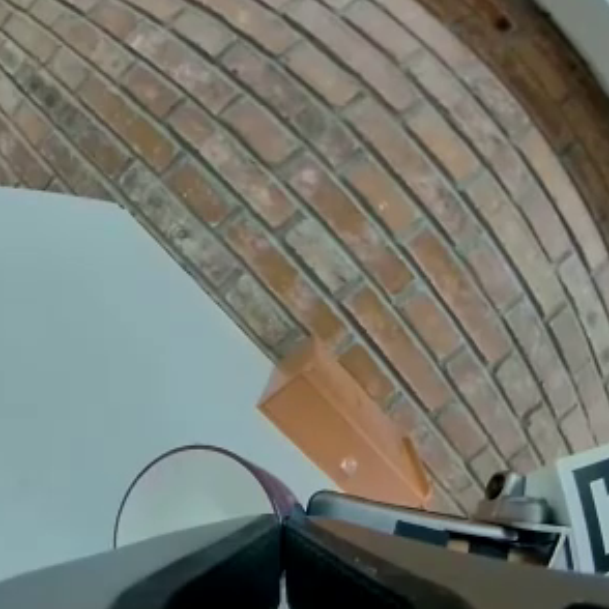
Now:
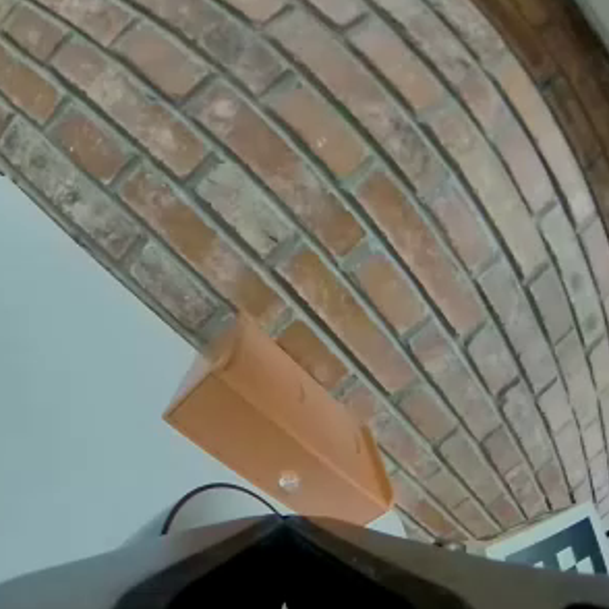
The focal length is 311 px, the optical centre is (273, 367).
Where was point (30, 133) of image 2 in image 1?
[148, 177]
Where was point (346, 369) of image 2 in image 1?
[394, 387]
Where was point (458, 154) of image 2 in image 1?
[489, 215]
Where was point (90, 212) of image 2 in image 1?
[197, 247]
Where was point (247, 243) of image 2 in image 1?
[321, 281]
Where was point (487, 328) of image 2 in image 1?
[513, 357]
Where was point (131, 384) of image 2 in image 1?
[235, 380]
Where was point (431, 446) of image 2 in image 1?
[464, 461]
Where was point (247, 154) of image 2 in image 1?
[326, 213]
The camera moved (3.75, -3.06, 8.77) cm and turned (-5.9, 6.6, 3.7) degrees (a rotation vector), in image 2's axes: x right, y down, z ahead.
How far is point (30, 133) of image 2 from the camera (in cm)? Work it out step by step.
Match in image 1: (148, 177)
Lens distortion: too large to triangulate
Depth ≈ 25.6 cm
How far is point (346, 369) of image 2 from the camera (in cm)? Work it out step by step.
Match in image 1: (394, 387)
Lens distortion: small
With the camera's turn undone = (394, 387) rotated by (5.9, -6.6, -3.7) degrees = (354, 348)
Parallax in y = 348 - 369 = -21 px
Pixels from centre = 348 - 367 = -19 px
Depth = (focal length · move down - pixels from centre · move ahead) / parallax = (311 · (-3.06) - (-19) · 8.77) / (-21) = (-951.66 - (-166.63)) / (-21) = -785.03 / (-21) = 37.4 cm
